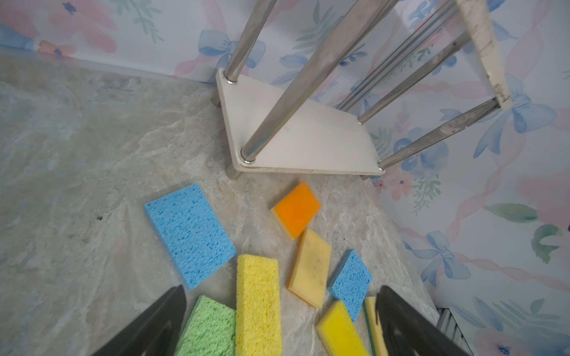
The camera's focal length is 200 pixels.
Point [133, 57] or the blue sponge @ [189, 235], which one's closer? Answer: blue sponge @ [189, 235]
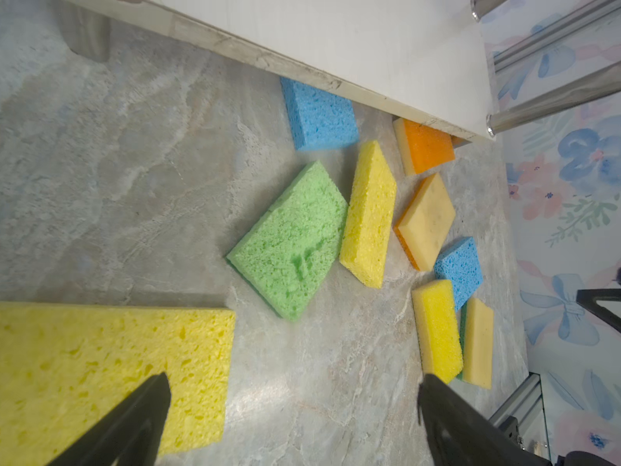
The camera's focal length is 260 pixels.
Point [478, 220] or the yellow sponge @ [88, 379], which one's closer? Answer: yellow sponge @ [88, 379]
